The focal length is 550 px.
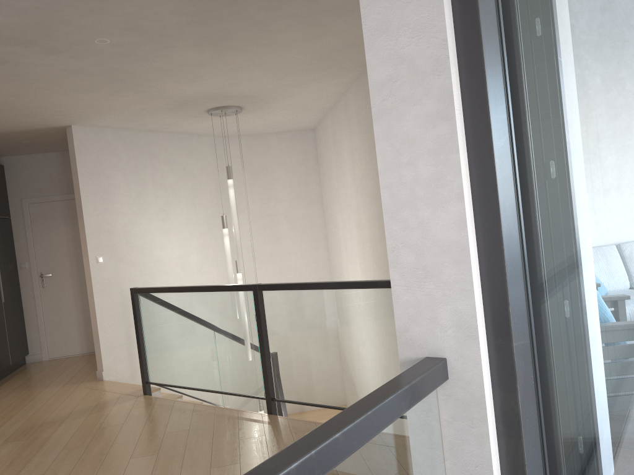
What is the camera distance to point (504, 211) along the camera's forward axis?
1.20 meters

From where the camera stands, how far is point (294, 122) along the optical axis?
7.05 meters

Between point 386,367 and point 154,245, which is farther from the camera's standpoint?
point 154,245

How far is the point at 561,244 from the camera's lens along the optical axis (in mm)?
1226

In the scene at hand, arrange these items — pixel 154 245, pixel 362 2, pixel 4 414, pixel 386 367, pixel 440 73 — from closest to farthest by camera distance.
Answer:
pixel 440 73, pixel 362 2, pixel 386 367, pixel 4 414, pixel 154 245

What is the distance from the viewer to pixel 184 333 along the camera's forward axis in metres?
4.71

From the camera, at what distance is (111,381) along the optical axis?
5699 mm

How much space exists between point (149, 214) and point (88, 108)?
1.62 m

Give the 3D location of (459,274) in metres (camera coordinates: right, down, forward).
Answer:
(0.31, 0.08, 1.19)

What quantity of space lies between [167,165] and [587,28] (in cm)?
603

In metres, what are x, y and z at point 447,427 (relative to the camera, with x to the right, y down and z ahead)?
(0.30, 0.43, 1.25)

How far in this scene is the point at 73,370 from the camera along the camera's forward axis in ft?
21.1

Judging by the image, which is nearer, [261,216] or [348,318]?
[348,318]

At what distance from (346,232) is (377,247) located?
4.30 ft

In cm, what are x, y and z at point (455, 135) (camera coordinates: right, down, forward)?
(30, -22, 117)

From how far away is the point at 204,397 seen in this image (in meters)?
5.65

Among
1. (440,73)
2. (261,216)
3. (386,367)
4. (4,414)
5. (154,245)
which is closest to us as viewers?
(440,73)

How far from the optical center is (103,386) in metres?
5.56

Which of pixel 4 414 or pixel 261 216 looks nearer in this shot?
pixel 4 414

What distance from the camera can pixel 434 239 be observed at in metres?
1.22

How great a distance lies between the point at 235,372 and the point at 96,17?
2724mm

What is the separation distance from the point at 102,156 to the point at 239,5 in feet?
11.3

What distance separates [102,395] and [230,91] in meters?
3.12
